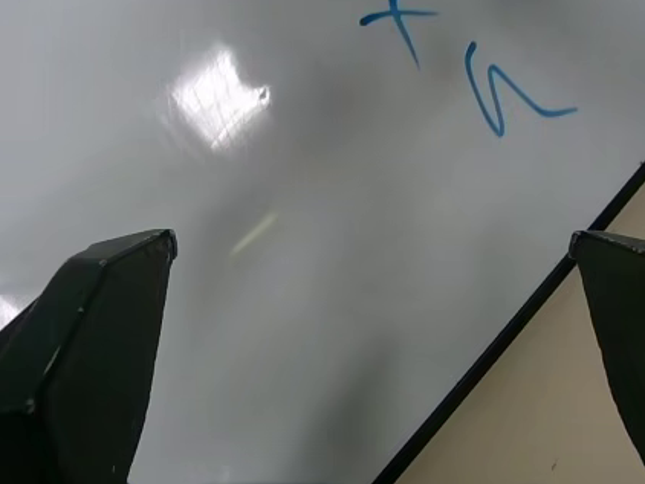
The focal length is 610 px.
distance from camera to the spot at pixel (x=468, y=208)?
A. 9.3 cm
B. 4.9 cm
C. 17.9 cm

C. 17.9 cm

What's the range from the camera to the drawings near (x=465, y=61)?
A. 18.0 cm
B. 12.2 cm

A. 18.0 cm

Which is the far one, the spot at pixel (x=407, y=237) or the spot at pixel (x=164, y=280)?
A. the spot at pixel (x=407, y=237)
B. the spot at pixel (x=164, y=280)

A. the spot at pixel (x=407, y=237)

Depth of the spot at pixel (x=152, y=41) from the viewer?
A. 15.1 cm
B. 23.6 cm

A. 15.1 cm

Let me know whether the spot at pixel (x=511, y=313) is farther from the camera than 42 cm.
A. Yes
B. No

B. No

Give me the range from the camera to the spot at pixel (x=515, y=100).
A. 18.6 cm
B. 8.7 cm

A. 18.6 cm

